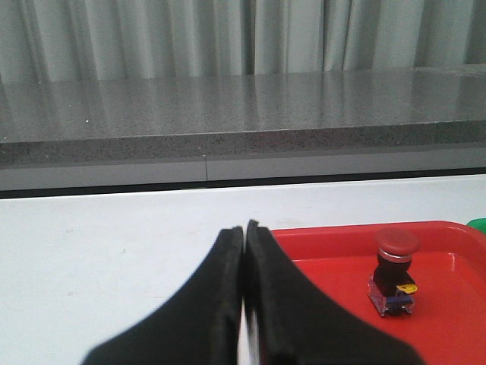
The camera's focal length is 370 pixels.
Q1. What's the actual width across the red button?
A1. 36 millimeters.

Q2. Estimate the camera's range to the red button.
A2. 336 millimeters.

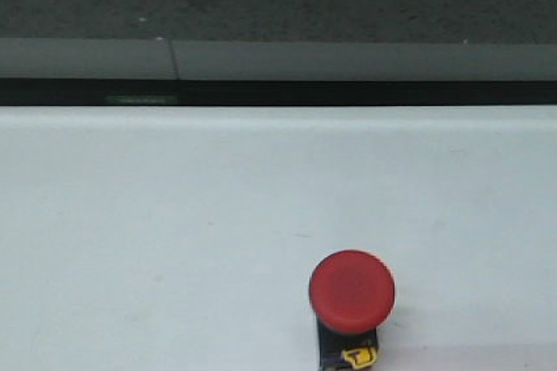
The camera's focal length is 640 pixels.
Q3. Estimate the camera's range to the red button.
A3. 283 millimeters.

